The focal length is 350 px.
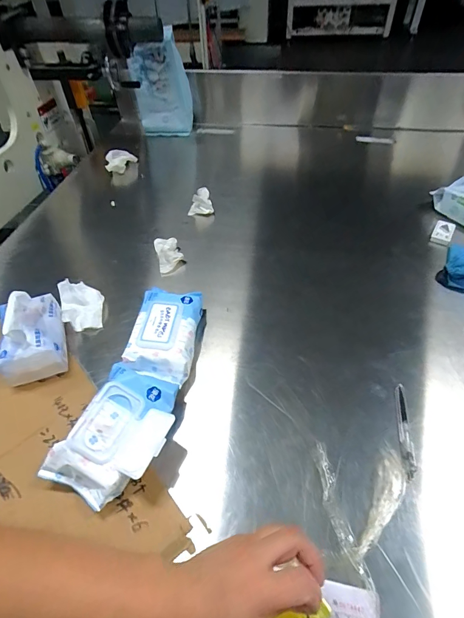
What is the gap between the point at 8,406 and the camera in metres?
0.549

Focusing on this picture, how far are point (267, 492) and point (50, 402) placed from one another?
0.360 metres

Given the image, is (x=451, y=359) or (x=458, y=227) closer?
(x=451, y=359)

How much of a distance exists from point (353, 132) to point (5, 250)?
1.071m

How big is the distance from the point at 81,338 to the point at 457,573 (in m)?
0.645

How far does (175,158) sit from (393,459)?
1087 mm

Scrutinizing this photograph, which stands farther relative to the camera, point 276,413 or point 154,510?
point 276,413

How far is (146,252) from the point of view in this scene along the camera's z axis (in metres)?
0.816

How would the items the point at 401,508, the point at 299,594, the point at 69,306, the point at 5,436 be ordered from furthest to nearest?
the point at 69,306 → the point at 5,436 → the point at 401,508 → the point at 299,594

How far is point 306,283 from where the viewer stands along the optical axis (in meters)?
0.698

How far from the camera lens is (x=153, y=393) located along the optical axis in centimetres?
49.7

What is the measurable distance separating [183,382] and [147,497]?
0.166 metres

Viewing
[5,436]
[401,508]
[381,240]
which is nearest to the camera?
[401,508]

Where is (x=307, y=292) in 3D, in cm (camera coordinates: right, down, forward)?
(14.8, -3.3, 68.5)

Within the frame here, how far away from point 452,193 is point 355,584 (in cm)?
79.7

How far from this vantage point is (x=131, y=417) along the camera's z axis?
47.8 centimetres

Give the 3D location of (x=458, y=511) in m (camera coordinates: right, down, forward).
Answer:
(0.288, 0.258, 0.441)

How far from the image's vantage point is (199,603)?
0.272 metres

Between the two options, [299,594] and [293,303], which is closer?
[299,594]

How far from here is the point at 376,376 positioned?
0.583m

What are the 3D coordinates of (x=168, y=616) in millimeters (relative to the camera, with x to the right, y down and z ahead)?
(-50, 242, 272)

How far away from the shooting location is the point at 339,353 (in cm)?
61.6

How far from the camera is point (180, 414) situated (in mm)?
541
